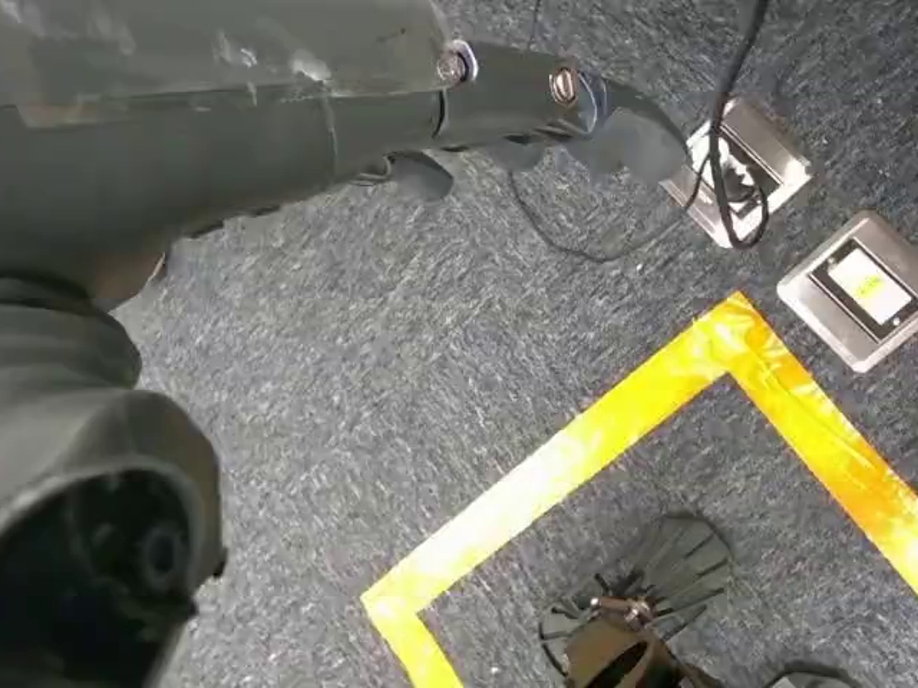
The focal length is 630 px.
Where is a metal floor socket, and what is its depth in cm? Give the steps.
Location: (864, 290)
Edges: (822, 245), (912, 335)
Span in pixels = √((912 - 822)² + (335 - 245)²) = 127 px
Actual span ≈ 11.5 cm
Depth = focal length × actual span / span in pixels = 630 × 11.5 / 127 = 57.0 cm
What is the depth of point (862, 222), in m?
0.589
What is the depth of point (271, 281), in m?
0.831
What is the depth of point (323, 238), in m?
0.810
